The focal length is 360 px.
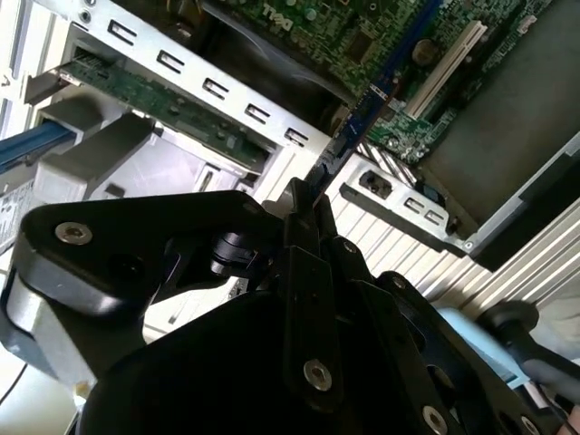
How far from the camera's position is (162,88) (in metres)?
0.302

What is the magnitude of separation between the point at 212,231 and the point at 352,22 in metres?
0.262

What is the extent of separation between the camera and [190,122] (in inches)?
11.12

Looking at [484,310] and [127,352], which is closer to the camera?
[127,352]

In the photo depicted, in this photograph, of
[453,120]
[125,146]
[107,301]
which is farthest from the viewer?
[453,120]

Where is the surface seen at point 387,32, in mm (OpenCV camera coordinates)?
(81, -153, 294)

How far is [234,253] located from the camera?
106 mm

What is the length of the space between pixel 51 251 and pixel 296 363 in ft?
0.161

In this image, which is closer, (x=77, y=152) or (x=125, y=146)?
(x=77, y=152)

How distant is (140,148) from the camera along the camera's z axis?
347 millimetres

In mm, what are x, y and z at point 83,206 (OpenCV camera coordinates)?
(-45, -2, 79)

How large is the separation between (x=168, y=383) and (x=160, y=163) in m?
0.326

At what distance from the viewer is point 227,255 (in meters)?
0.105

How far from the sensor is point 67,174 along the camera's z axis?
216 mm

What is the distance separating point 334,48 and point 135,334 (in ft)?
0.956

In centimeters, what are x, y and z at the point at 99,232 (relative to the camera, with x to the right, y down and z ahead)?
(-4.0, 0.3, 7.5)

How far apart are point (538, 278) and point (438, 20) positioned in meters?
0.339

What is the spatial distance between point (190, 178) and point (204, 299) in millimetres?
172

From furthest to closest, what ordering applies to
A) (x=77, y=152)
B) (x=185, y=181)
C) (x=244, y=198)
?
(x=185, y=181) > (x=77, y=152) > (x=244, y=198)

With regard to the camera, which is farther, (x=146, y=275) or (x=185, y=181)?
(x=185, y=181)

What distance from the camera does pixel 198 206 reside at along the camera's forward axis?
0.100 meters

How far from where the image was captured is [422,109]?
315mm

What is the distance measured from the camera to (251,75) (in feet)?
0.581
